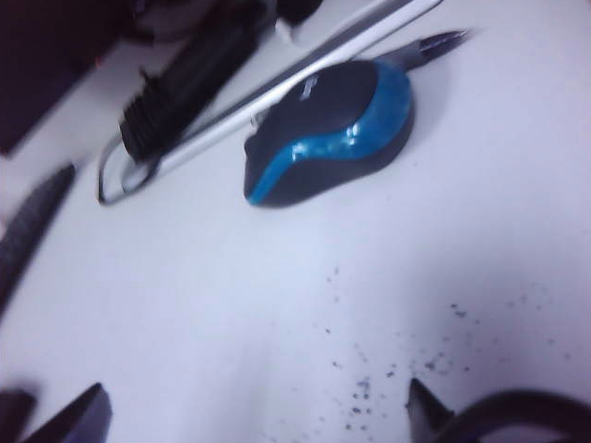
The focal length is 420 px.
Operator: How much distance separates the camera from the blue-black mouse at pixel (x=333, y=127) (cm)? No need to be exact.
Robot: 18cm.
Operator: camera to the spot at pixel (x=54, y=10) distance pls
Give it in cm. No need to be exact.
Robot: Looks like 31cm.
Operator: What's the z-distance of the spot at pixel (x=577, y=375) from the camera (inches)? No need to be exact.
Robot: Close to 4in.
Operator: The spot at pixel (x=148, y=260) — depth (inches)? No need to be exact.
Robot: The camera is 12in from the spot at pixel (x=148, y=260).
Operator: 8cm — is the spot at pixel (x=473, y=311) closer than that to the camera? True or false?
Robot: false
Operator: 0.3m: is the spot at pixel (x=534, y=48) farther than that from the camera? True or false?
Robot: false
